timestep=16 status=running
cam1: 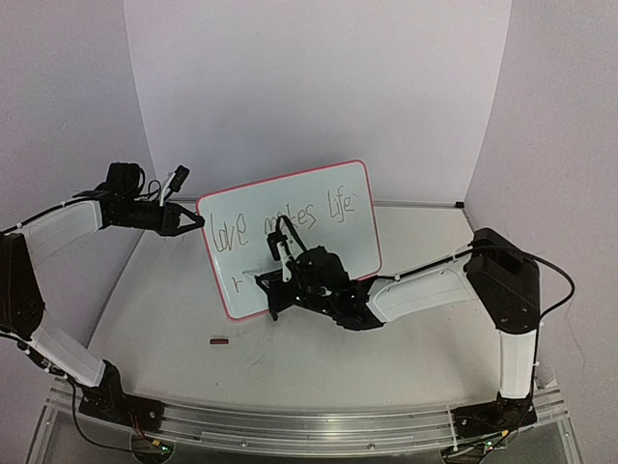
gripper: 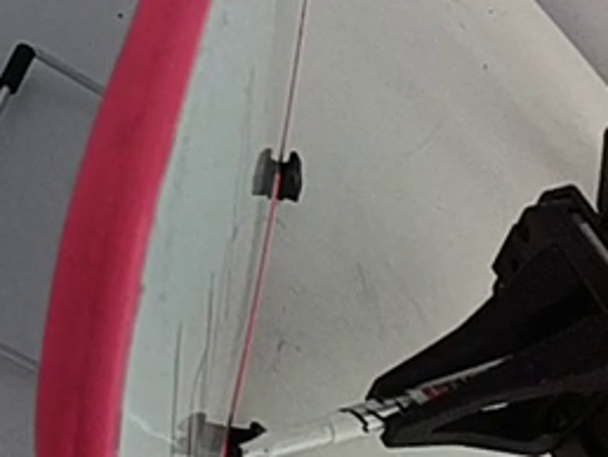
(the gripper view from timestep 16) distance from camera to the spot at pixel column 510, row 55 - 0.718m.
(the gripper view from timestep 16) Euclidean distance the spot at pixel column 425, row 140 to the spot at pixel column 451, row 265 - 0.097m.
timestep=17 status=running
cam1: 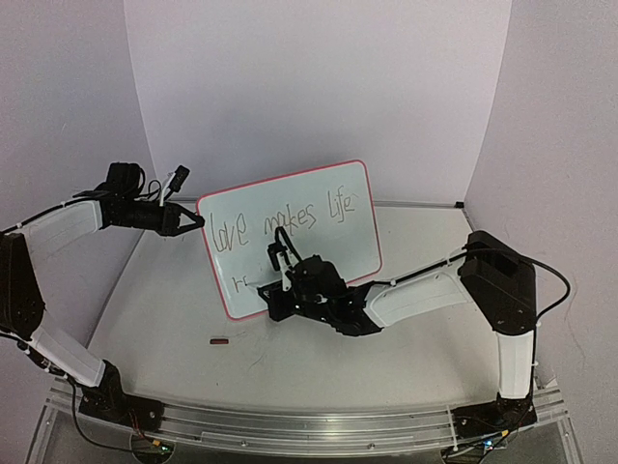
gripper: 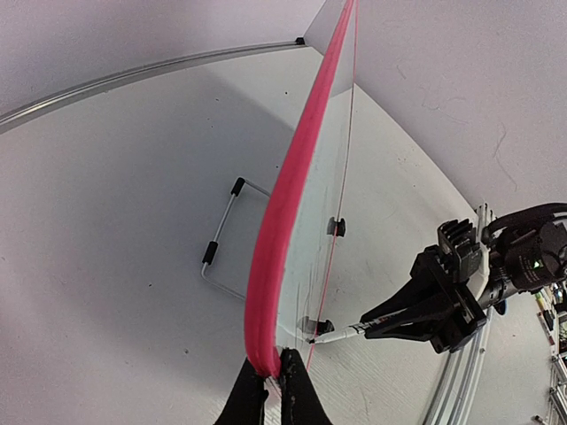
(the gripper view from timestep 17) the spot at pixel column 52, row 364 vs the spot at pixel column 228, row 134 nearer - The spot at pixel column 52, row 364.
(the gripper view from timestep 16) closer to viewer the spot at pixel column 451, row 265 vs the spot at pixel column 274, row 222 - The spot at pixel column 274, row 222.
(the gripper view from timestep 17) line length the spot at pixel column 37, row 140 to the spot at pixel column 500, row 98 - 0.955m.
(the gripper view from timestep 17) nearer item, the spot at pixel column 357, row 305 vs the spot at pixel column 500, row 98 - The spot at pixel column 357, row 305.
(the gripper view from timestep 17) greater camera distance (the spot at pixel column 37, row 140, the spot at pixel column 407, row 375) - The spot at pixel column 407, row 375.
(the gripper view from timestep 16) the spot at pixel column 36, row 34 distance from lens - 0.400m.
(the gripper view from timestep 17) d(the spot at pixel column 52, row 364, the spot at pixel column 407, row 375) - 0.448m.
